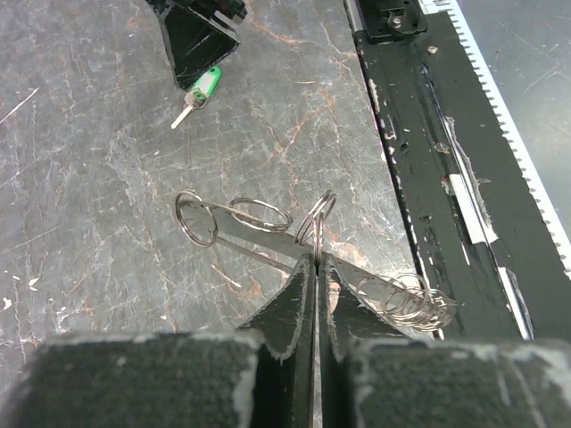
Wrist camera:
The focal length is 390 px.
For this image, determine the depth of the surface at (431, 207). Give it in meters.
Its depth is about 0.333 m.
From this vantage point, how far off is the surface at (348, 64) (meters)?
The camera is 0.422 m from the surface at (348, 64).
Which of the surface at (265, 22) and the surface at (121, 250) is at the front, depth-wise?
The surface at (121, 250) is closer.
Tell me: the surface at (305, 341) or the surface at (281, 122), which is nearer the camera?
The surface at (305, 341) is in front.
